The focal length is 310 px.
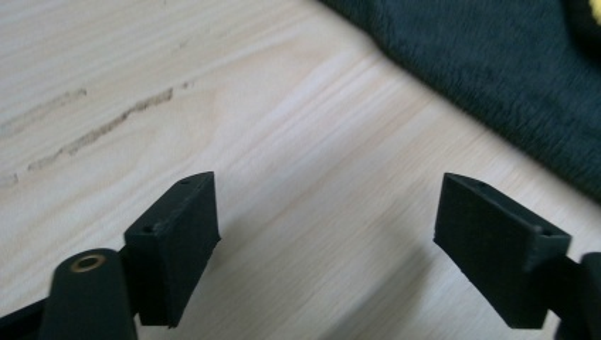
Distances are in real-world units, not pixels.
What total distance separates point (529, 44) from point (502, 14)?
0.021 m

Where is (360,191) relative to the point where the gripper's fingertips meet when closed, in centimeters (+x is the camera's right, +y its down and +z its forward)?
(1.3, 0.1, 0.5)

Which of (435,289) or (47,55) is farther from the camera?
(47,55)

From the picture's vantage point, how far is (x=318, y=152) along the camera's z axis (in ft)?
0.409

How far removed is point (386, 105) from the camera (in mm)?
136

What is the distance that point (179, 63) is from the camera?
14.2cm

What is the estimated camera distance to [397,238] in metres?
0.111

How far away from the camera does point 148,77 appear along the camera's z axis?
0.452 ft

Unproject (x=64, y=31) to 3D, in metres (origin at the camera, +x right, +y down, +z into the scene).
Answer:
(-0.115, -0.067, 0.149)

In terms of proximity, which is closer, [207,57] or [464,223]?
[464,223]

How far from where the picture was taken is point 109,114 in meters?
0.129

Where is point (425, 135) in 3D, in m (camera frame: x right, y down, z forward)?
(0.053, -0.015, 0.130)

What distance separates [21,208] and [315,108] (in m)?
0.117

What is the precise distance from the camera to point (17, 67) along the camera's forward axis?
0.454ft

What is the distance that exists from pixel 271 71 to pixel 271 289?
94mm

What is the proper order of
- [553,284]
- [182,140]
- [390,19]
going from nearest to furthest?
[553,284], [182,140], [390,19]

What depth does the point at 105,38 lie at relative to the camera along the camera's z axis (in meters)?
0.147

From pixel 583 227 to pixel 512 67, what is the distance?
0.240ft

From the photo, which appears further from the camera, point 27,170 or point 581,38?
point 581,38

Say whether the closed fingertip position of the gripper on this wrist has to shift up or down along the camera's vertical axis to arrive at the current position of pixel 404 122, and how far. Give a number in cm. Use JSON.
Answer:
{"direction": "up", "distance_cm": 2.8}

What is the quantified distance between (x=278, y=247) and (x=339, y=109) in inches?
2.53

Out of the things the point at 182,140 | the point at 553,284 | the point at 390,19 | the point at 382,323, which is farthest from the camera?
the point at 390,19

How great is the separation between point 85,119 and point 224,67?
0.062m

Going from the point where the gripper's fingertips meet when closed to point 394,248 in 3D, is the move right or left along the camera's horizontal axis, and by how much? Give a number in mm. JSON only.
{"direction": "right", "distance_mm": 24}

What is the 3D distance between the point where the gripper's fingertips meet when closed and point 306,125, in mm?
32

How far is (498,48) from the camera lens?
0.472 feet

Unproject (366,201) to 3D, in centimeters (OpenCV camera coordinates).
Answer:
(2.5, 1.2, 11.6)
